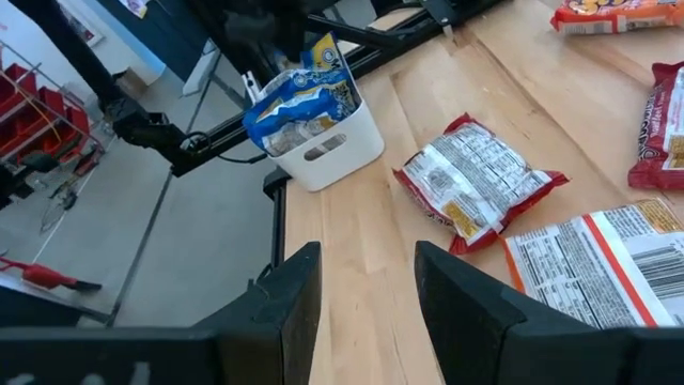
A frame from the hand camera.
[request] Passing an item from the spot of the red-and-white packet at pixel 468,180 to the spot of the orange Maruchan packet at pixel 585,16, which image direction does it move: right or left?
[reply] Right
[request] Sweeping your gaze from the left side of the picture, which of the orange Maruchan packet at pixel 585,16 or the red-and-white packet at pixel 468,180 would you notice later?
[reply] The orange Maruchan packet
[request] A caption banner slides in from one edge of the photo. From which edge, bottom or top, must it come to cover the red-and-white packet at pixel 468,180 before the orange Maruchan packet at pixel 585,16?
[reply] Bottom
